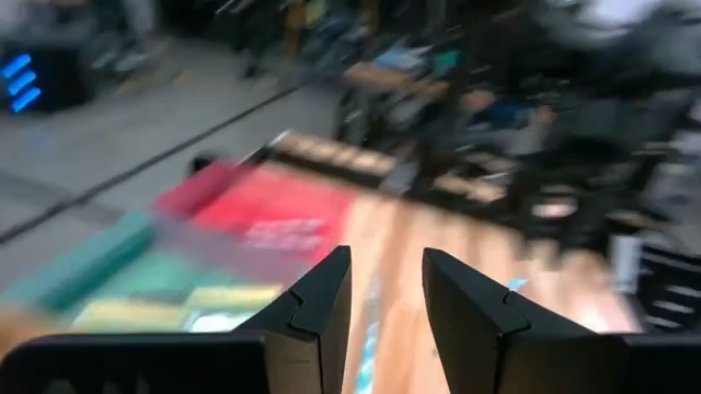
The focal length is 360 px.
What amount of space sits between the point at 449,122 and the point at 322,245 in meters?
0.333

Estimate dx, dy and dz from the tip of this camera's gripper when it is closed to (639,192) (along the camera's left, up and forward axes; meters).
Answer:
(-0.236, 0.026, 0.194)

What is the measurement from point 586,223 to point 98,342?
14.09 inches

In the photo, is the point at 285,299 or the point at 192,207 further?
the point at 192,207

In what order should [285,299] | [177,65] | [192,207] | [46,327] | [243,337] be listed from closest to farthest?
[243,337] < [285,299] < [46,327] < [192,207] < [177,65]

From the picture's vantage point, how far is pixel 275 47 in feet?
14.468

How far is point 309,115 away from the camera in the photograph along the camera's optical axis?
3454 mm

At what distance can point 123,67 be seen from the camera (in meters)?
3.480

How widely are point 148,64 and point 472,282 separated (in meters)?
4.663

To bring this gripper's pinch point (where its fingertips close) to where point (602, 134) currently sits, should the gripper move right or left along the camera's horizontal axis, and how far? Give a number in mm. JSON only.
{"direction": "right", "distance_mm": 196}

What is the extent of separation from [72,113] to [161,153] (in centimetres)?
97.4

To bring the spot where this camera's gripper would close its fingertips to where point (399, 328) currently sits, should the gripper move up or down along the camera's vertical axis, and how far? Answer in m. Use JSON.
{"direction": "down", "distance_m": 0.146}

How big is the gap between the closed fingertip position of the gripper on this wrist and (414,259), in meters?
0.487

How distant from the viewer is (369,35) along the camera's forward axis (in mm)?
3649

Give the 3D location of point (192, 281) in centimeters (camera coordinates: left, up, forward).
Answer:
(21.2, -10.7, 46.2)

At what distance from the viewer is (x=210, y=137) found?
2706 mm

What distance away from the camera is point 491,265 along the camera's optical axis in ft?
1.971

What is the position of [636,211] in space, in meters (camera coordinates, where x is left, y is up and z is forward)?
(-0.247, -0.010, 0.307)

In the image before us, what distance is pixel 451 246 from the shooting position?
630mm

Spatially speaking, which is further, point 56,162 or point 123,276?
point 56,162

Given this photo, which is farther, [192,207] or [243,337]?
[192,207]

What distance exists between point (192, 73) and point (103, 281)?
418.8 cm

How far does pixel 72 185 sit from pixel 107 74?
2.029 m

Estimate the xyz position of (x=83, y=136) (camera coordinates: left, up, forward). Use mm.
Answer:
(1842, 437, 2391)

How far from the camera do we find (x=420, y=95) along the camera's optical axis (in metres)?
1.869

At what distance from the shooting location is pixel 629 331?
519mm

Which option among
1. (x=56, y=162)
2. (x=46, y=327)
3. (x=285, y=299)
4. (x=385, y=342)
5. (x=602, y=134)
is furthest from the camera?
(x=56, y=162)
